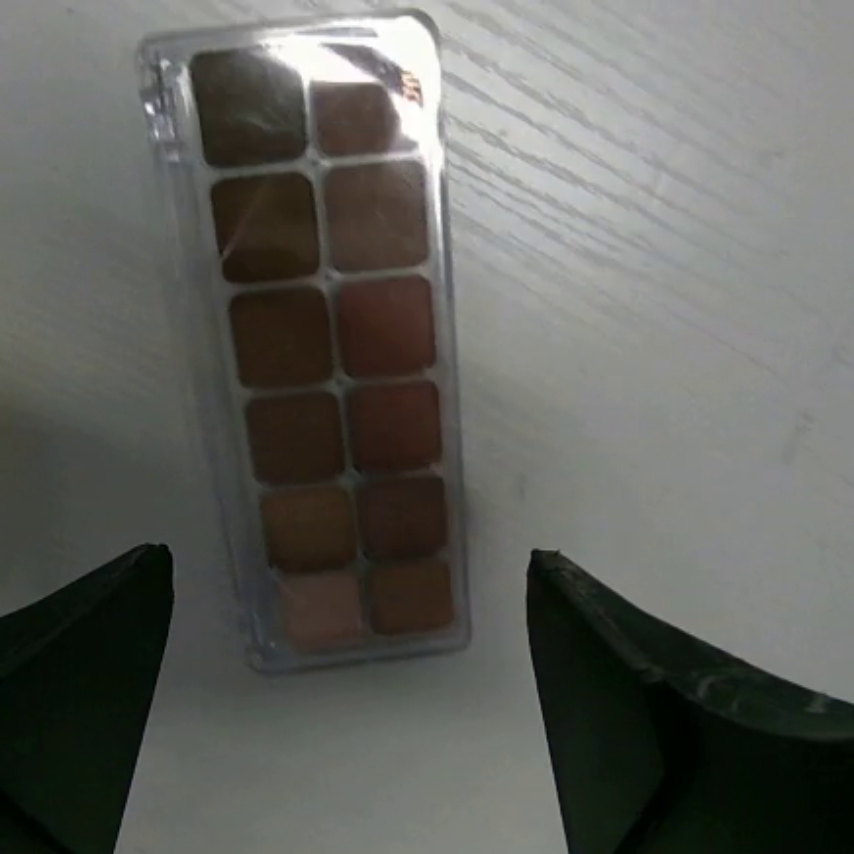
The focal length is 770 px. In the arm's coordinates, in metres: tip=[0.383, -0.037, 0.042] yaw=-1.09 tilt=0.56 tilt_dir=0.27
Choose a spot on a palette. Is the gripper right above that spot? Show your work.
Palette: at (298, 145)
Going straight down, the gripper lands at: (336, 520)
Offset right in the image: about -0.006 m
Offset up in the image: about 0.077 m
Image right, in the arm's axes = (cos(yaw), sin(yaw)) = (cos(-1.09), sin(-1.09)) = (0.462, -0.887)
Image up, in the arm's axes = (-sin(yaw), cos(yaw)) = (0.887, 0.462)
Move = offset right * image right + offset up * image up = -0.006 * (0.462, -0.887) + 0.077 * (0.887, 0.462) = (0.066, 0.041) m
New position = tip + move = (0.383, -0.037) + (0.066, 0.041) = (0.449, 0.004) m
Distance to move = sqrt(0.066^2 + 0.041^2) = 0.078 m
Lined up (within 0.02 m)? 0.078 >= 0.02, so no
